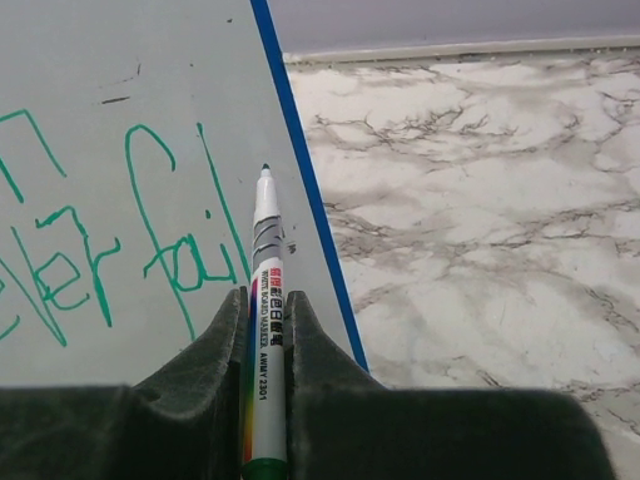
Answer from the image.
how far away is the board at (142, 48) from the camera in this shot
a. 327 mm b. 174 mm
b
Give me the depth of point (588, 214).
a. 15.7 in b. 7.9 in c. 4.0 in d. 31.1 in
a
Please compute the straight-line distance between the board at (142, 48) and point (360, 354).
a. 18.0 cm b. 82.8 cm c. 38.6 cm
a
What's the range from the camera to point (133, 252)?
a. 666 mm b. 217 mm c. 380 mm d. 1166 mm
b
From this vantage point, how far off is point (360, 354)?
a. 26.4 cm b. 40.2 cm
a
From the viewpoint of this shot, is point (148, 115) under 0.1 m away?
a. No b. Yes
a
